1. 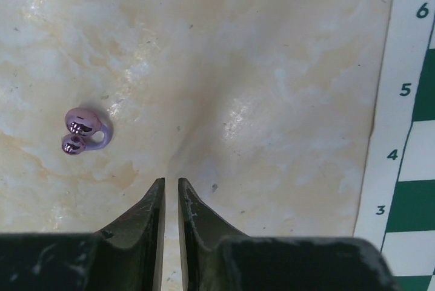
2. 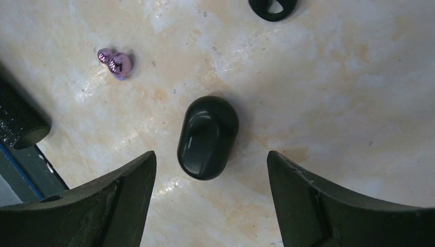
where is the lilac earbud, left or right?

left

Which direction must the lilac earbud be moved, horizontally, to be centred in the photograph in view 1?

right

